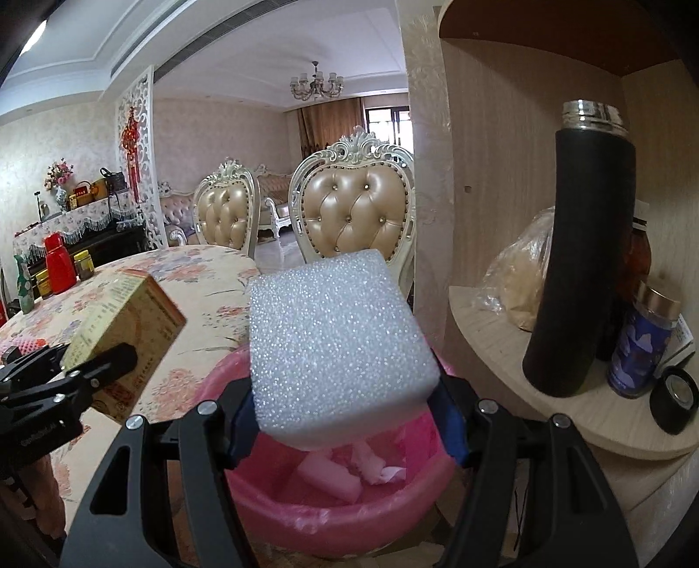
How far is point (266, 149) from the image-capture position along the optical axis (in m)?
4.640

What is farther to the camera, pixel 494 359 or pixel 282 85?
pixel 282 85

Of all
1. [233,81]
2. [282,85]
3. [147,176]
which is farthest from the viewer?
[282,85]

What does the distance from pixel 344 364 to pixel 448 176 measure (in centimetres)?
31.1

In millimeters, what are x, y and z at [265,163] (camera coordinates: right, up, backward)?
(-1636, 2403, -4691)

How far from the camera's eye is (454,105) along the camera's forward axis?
26.1 cm

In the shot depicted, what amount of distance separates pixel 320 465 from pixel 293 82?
411.9 centimetres

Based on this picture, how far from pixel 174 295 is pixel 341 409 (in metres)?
0.538

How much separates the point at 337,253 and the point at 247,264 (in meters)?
0.458

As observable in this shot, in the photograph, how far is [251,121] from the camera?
13.481ft

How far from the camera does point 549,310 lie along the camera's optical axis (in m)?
0.158

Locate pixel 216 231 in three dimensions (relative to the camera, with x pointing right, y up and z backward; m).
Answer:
(-0.736, 0.304, -1.339)

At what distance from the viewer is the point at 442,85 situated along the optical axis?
0.848ft

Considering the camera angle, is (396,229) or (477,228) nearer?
(477,228)

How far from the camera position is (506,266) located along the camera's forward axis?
260 millimetres

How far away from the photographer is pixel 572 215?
0.123 meters

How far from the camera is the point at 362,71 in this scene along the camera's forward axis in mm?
3399

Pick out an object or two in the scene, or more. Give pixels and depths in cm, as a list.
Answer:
- pink-lined bin [331, 511]: 11.2 cm
- white foam block [336, 336]: 9.6 cm
